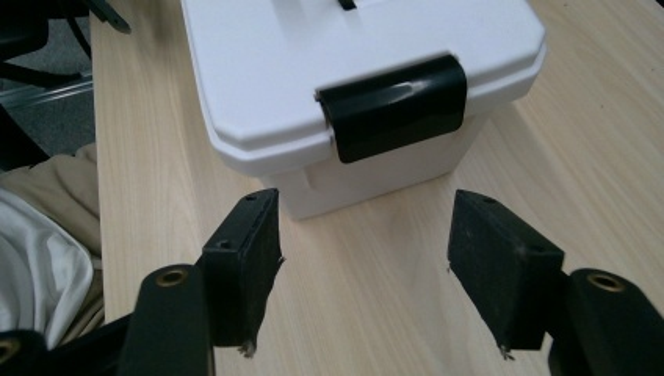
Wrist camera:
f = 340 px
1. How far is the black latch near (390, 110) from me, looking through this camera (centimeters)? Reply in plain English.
Along the camera's viewing axis, the black latch near (390, 110) is 15.9 centimeters out.
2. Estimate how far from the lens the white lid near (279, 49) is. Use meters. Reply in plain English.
The white lid near (279, 49) lies at roughly 0.171 meters from the camera.
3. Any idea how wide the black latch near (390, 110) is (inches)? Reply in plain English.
The real width of the black latch near (390, 110) is roughly 1.4 inches.
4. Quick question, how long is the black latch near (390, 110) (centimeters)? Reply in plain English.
The real-world length of the black latch near (390, 110) comes to approximately 6.6 centimeters.
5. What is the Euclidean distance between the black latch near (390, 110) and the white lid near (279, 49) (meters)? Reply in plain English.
The Euclidean distance from the black latch near (390, 110) to the white lid near (279, 49) measures 0.065 meters.
